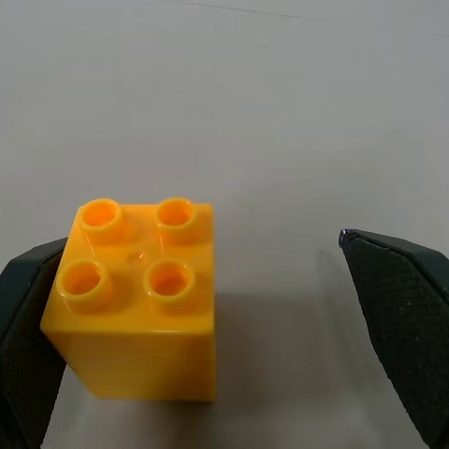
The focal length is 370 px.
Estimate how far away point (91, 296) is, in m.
0.066
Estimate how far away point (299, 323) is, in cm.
10.2
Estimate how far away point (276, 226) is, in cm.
12.5
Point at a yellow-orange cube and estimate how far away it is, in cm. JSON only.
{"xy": [128, 318], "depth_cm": 6.7}
